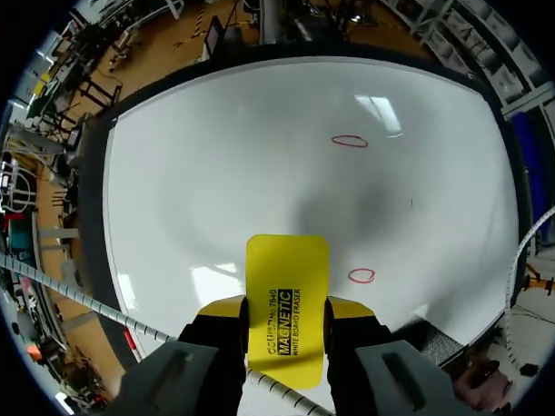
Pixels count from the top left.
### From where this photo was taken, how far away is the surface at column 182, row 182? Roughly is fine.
About 21 cm

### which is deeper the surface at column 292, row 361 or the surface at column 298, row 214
The surface at column 298, row 214

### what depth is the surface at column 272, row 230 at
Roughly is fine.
About 20 cm

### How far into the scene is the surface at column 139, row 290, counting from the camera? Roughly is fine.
About 21 cm

